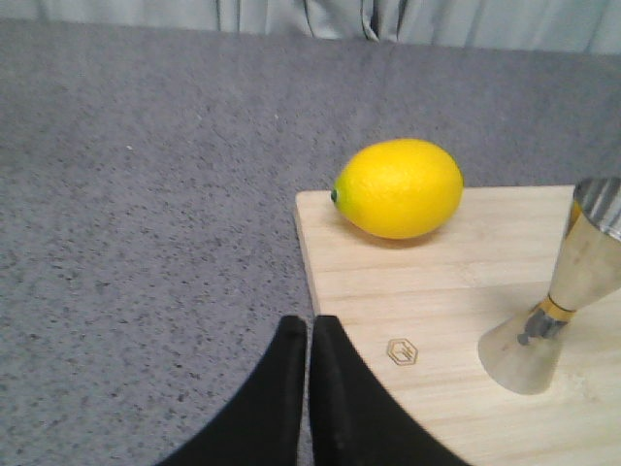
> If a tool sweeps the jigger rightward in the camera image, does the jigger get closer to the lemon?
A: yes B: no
B
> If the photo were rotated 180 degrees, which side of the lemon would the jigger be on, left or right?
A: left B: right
A
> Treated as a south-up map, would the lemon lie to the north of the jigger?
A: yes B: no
B
